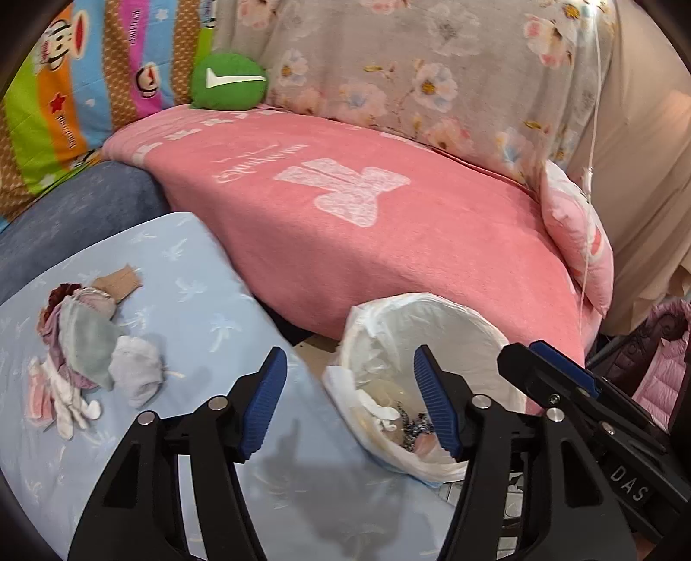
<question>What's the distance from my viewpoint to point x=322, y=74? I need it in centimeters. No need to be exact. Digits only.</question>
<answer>79</answer>
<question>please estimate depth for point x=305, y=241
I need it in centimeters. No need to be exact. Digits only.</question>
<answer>41</answer>
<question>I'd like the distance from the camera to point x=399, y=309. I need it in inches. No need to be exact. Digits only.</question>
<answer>14</answer>
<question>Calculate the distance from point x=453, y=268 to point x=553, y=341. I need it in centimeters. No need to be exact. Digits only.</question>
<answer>21</answer>
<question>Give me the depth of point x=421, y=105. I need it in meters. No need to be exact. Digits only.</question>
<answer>0.75</answer>
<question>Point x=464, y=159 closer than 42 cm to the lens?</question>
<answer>no</answer>
